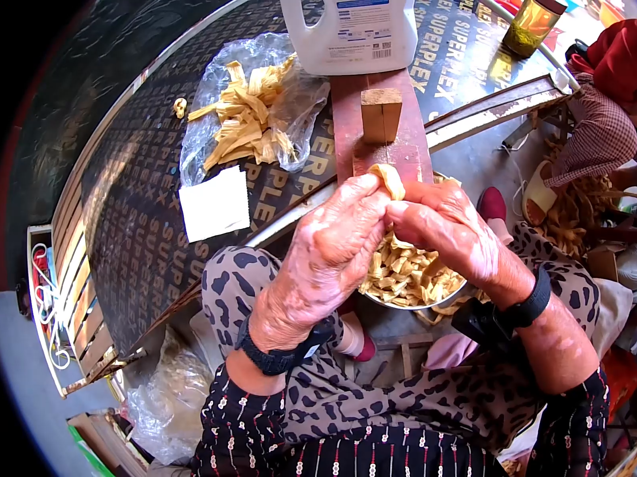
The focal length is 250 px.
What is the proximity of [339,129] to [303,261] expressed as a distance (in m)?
0.213

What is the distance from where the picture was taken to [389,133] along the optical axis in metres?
0.260

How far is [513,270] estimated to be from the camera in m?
0.145

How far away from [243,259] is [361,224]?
16.1 centimetres

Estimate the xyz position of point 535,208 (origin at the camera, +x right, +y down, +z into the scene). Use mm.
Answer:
(652, -110, 529)

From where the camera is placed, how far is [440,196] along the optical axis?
15.4 centimetres

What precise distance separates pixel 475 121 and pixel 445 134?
6.1cm

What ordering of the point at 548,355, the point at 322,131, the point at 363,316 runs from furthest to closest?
the point at 363,316 > the point at 322,131 > the point at 548,355

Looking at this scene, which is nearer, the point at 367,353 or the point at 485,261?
the point at 485,261

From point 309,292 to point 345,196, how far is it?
7.2cm

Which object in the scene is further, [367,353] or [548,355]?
[367,353]

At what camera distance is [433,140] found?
297 millimetres

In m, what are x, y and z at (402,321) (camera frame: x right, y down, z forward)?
(0.236, 0.239, 0.647)

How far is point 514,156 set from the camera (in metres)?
0.553

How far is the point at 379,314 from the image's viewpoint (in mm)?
666

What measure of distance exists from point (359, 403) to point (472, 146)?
29.79 inches

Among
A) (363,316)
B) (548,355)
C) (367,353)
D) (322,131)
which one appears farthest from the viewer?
(363,316)

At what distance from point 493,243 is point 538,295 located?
2.48 inches

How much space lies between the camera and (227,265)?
263 millimetres

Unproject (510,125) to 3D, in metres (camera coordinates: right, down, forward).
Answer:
(0.622, -0.410, 0.576)

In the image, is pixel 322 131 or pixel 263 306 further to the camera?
pixel 322 131

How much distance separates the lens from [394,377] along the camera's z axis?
63.7 centimetres

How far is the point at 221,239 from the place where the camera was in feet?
1.143
